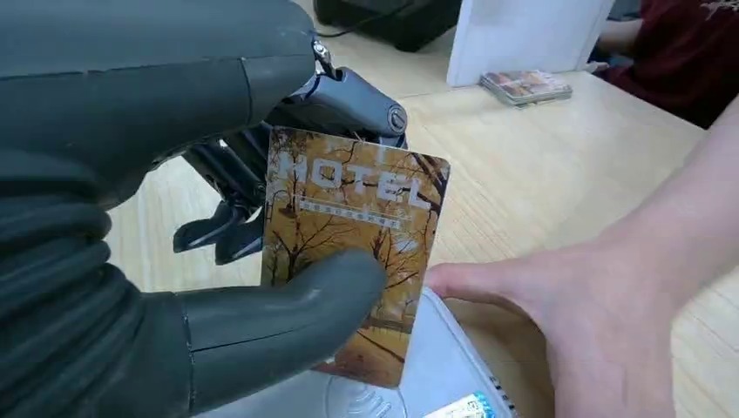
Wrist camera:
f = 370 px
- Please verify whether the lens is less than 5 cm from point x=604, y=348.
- no
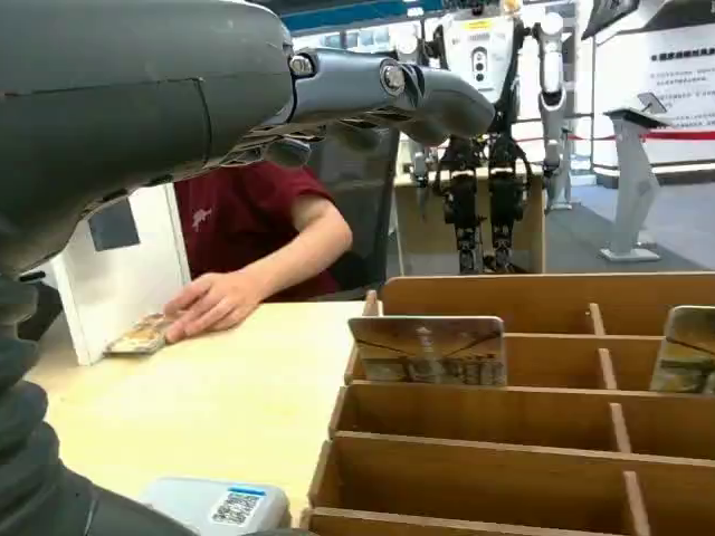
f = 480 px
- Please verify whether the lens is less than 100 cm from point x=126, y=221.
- yes
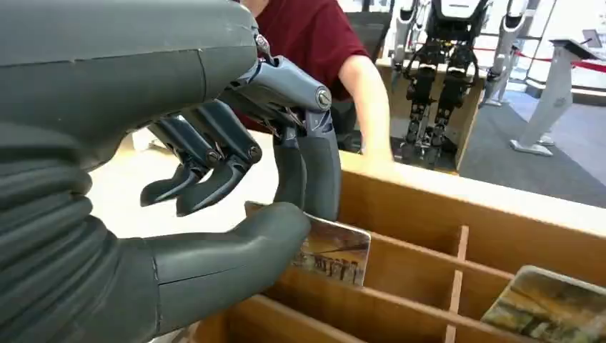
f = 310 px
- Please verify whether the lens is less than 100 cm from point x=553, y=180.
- no
